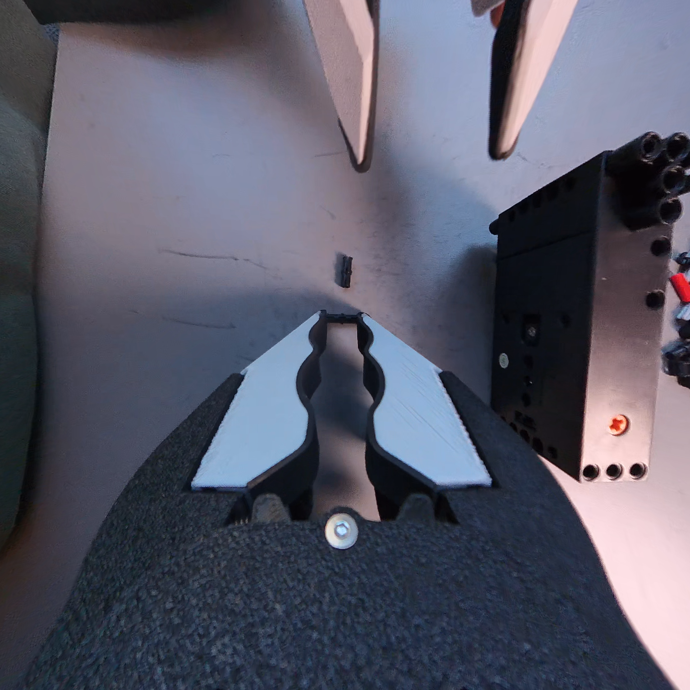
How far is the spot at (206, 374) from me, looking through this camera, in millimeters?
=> 150 millimeters.
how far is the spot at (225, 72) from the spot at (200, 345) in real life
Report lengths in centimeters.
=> 15.7 centimeters.
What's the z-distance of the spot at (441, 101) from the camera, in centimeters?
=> 16.7 centimeters.
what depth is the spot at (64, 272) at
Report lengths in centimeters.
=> 15.2 centimeters.
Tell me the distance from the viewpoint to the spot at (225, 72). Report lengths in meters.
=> 0.165 meters.
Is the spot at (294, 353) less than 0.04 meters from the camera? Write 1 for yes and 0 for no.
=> 0
